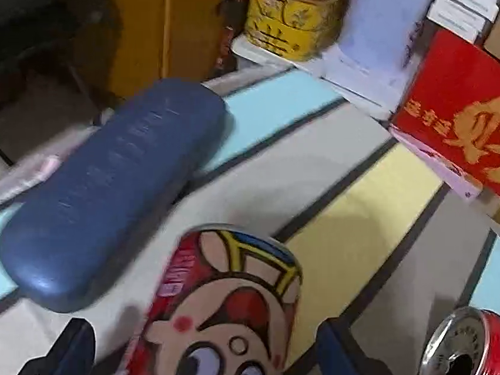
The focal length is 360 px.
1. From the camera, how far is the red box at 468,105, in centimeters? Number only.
64.4
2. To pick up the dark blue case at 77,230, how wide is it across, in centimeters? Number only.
5.1
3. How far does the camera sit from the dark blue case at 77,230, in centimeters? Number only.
13.9
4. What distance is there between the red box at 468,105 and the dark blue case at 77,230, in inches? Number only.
35.0
